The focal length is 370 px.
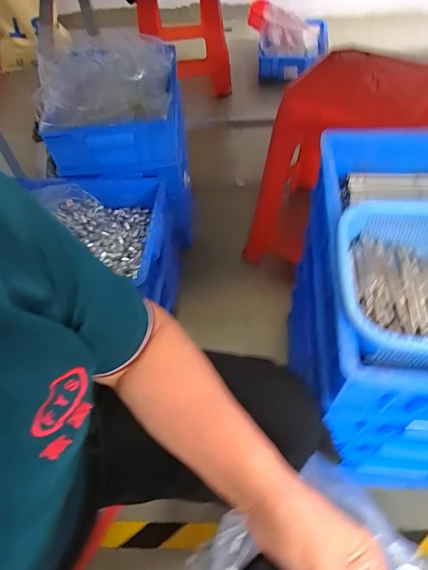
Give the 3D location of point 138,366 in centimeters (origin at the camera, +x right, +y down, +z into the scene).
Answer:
(-7.5, 8.1, 37.0)

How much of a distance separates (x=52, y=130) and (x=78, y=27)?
125.5 centimetres

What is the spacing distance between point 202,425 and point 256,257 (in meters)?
0.78

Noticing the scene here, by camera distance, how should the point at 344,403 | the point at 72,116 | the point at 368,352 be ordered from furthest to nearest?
the point at 72,116, the point at 344,403, the point at 368,352

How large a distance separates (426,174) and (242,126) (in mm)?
782

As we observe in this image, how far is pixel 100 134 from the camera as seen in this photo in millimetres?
809

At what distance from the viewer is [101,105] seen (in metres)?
0.83

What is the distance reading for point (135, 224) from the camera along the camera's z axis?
0.83 meters

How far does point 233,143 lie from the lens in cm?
127.7

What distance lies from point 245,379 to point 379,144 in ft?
1.36

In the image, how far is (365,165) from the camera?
60.5cm

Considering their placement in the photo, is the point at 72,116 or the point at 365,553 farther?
the point at 72,116

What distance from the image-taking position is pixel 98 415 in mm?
403

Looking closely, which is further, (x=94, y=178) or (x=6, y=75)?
(x=6, y=75)

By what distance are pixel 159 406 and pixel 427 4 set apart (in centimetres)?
217.0

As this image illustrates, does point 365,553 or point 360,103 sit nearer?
point 365,553

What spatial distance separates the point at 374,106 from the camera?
0.81m

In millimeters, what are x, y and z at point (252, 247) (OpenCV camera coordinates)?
(111, -108, 1067)

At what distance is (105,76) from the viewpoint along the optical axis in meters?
0.87

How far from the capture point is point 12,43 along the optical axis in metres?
1.57

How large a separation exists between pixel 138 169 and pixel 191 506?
0.72 m

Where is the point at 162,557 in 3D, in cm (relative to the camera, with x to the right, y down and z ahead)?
(-9.5, 50.0, 68.0)

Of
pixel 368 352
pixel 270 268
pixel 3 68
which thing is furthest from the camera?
pixel 3 68
